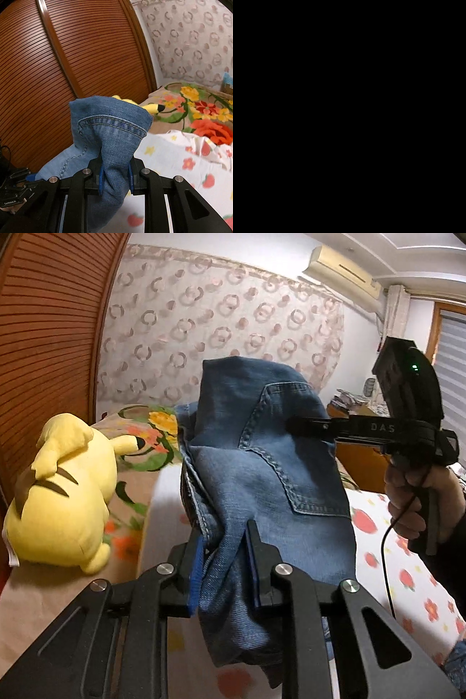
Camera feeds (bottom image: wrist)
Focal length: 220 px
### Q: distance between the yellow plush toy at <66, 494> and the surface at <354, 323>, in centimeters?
258cm

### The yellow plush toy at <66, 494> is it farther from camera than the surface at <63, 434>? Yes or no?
no

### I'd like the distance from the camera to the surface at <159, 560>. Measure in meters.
0.21m

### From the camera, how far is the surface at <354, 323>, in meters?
1.68m

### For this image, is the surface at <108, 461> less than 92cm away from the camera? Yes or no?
yes

